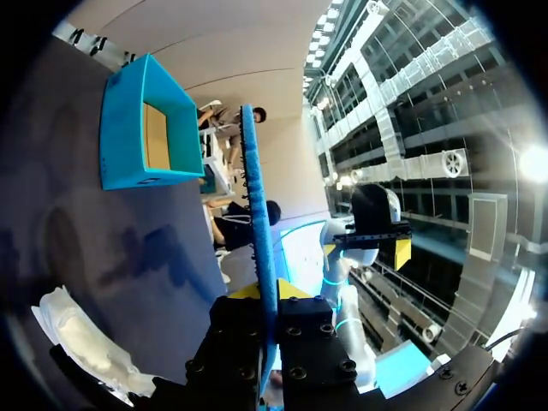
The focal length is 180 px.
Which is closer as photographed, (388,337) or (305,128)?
(305,128)

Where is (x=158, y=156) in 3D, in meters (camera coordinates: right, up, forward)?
(-0.392, 0.185, 0.519)

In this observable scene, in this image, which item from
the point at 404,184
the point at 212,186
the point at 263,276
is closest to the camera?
the point at 263,276

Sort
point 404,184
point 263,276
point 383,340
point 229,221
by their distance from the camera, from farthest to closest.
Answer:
point 383,340
point 404,184
point 229,221
point 263,276

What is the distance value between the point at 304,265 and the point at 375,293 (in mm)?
5429

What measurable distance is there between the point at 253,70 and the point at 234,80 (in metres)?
0.28

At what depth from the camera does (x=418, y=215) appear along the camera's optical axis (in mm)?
3789

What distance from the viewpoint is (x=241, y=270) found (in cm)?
204.7

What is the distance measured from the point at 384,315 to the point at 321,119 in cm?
785.9

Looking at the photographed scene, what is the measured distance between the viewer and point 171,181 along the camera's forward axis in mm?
524

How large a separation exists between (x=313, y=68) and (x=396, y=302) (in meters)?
8.35

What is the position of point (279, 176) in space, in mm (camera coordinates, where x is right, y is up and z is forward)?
(95, 432, 2358)

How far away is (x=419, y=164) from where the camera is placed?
3.00m

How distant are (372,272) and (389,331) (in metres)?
2.42

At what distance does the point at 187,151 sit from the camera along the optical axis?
0.60m

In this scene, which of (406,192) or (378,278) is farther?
(378,278)

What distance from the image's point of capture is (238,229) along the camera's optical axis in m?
1.62

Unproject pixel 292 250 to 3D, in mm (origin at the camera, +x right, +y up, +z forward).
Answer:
(216, -438, 1906)

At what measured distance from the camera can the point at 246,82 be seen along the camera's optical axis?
6.010 feet

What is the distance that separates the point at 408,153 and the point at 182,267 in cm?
517.3

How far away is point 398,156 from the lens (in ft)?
11.73

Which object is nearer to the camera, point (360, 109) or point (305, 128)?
point (305, 128)

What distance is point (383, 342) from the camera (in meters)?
4.46
